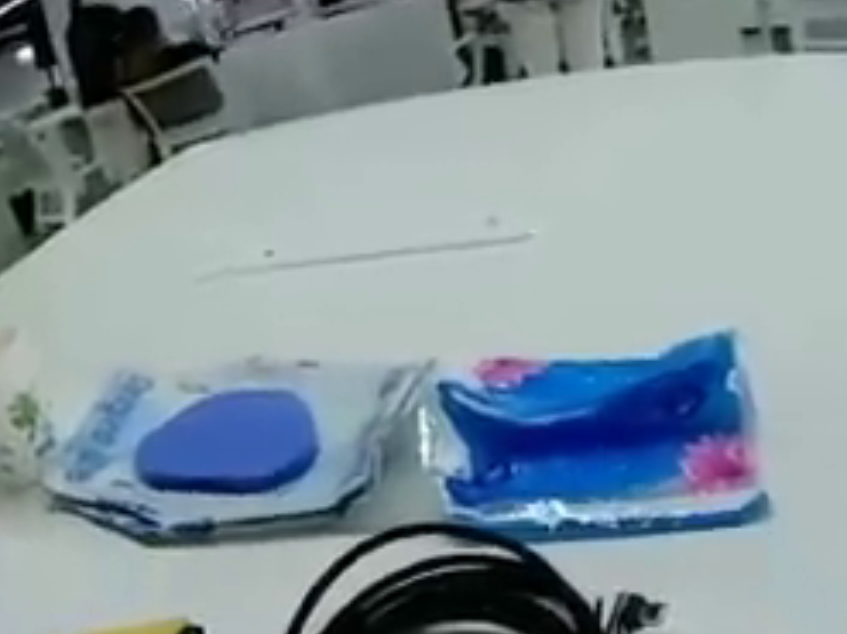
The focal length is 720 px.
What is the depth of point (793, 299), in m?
0.39
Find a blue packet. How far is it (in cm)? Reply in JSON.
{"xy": [550, 447], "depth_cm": 29.7}
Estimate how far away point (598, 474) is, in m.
0.28
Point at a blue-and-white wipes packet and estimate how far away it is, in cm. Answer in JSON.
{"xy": [351, 399], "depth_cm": 35.7}
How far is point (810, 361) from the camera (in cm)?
33.5
